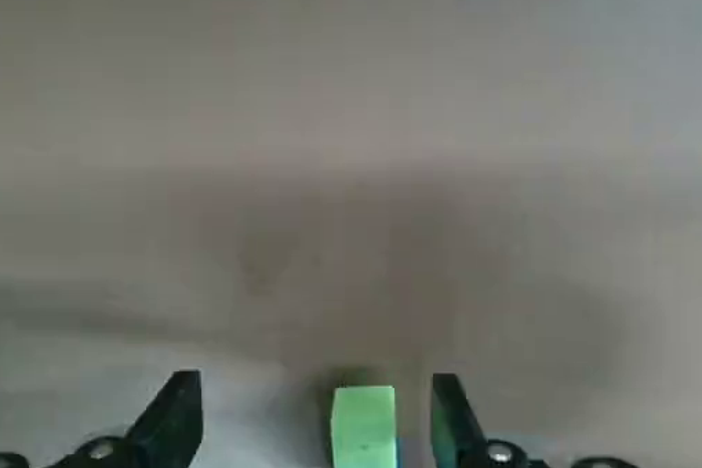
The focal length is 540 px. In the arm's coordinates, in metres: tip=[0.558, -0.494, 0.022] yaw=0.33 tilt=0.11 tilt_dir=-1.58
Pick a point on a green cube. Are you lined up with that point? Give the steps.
Green cube: pixel (362, 428)
Going straight down, the gripper lands at: (325, 359)
Offset right in the picture ≈ 0.013 m
Offset up in the picture ≈ -0.010 m
Picture right, in the arm's axes = (cos(yaw), sin(yaw)) = (cos(0.33), sin(0.33)) = (0.946, 0.324)
Picture up, in the arm's axes = (-sin(yaw), cos(yaw)) = (-0.324, 0.946)
Move = offset right × picture right + offset up × picture up = 0.013 × (0.946, 0.324) + (-0.010) × (-0.324, 0.946) = (0.016, -0.005) m
Goal = tip + move = (0.558, -0.494) + (0.016, -0.005) = (0.574, -0.499) m
Length of the move = √(0.016² + (-0.005)²) = 0.017 m
Lined up (within 0.02 m)? 0.017 < 0.02, so yes
